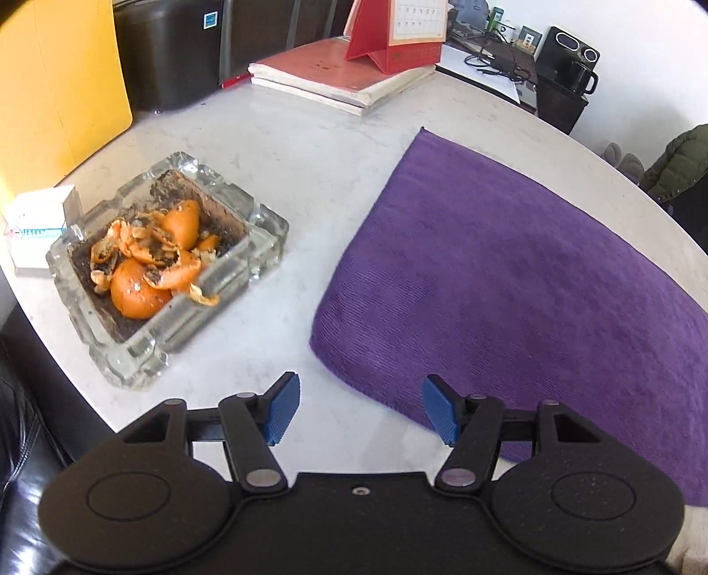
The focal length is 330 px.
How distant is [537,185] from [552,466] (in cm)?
37.3

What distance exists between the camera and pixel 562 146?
0.436 m

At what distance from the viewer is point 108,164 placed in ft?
0.854

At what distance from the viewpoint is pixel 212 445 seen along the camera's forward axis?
15.5 cm

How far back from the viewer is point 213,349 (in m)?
0.185

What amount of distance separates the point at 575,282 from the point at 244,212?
285 millimetres

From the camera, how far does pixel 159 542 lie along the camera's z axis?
35 millimetres

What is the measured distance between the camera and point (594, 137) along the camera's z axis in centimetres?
140.2

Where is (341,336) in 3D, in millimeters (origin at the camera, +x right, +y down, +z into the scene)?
(-12, 22, 203)

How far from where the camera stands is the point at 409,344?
0.208m

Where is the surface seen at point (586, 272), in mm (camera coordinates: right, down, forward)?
(225, -28, 271)

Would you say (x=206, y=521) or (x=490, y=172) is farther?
(x=490, y=172)

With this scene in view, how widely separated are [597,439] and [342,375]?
0.145 meters

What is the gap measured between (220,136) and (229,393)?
10.63 inches

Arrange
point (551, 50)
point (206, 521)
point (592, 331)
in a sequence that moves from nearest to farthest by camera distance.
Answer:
point (206, 521), point (592, 331), point (551, 50)

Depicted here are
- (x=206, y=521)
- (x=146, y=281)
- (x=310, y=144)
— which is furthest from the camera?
(x=310, y=144)

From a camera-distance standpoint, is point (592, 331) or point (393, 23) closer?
point (592, 331)

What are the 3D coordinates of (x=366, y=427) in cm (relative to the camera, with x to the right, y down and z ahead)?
(0.3, 7.2, 17.5)

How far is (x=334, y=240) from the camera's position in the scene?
243 millimetres

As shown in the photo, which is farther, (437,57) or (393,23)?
(437,57)

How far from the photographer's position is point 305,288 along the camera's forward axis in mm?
217

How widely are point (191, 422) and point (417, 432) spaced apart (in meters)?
0.133

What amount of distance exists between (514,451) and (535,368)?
67mm
